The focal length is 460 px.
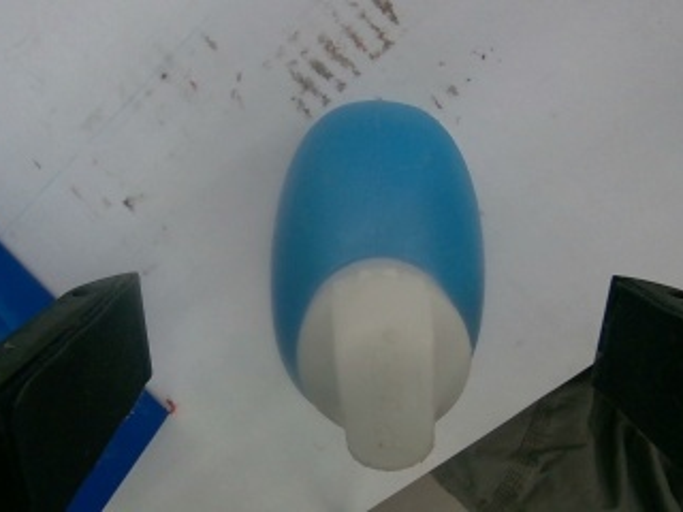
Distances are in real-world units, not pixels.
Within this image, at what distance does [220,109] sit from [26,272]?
0.519 feet

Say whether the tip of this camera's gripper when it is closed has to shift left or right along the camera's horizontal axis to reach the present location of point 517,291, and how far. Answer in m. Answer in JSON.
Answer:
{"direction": "right", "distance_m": 0.098}

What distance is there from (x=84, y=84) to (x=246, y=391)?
208mm

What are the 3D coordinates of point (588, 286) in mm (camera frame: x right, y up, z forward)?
(144, -18, 276)

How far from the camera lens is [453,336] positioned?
86 millimetres

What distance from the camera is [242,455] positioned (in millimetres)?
309

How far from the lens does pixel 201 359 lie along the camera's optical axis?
29.2 cm

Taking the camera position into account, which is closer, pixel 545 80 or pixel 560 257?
pixel 545 80

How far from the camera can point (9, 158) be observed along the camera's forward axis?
26.3cm

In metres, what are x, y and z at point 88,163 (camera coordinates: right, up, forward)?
(-0.148, 0.054, 0.263)

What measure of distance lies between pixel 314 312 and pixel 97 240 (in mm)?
235

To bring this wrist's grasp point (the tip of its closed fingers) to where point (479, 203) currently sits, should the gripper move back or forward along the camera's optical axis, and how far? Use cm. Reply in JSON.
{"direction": "forward", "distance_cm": 15.3}

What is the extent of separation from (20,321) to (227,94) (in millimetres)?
171

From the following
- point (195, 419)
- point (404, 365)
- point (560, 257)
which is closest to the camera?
point (404, 365)

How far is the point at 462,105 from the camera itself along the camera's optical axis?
9.95 inches

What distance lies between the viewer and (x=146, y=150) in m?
0.261

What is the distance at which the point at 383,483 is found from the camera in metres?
0.312

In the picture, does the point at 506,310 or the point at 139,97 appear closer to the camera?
the point at 139,97

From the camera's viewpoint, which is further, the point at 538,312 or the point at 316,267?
the point at 538,312

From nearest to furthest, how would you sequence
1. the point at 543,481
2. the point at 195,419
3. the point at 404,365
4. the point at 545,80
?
the point at 404,365
the point at 545,80
the point at 195,419
the point at 543,481

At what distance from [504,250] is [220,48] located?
0.196 m

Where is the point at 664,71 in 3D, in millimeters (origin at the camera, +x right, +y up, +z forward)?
(168, 96, 247)

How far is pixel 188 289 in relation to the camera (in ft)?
0.920

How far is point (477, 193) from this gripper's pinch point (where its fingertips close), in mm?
172

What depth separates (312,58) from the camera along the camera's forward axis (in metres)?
0.248

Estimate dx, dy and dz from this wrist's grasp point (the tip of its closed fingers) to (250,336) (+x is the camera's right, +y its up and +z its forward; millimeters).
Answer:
(-63, -44, 175)
